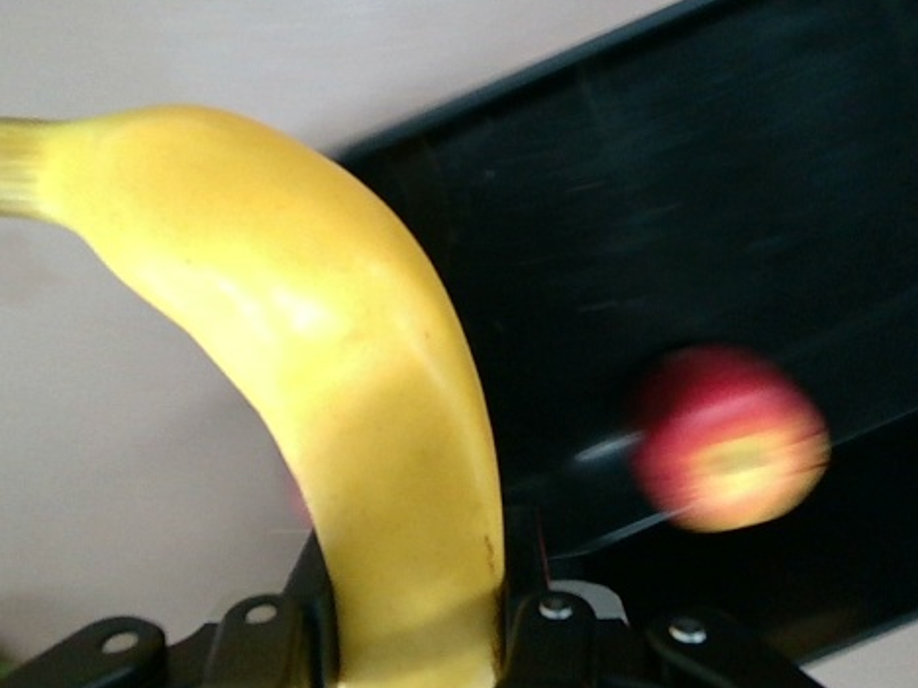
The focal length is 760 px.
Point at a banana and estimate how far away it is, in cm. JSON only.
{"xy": [336, 373], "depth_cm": 11.8}
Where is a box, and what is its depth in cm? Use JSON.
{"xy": [785, 177], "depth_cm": 33.0}
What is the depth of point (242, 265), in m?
0.116
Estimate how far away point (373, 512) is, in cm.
12.3
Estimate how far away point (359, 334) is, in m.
0.118
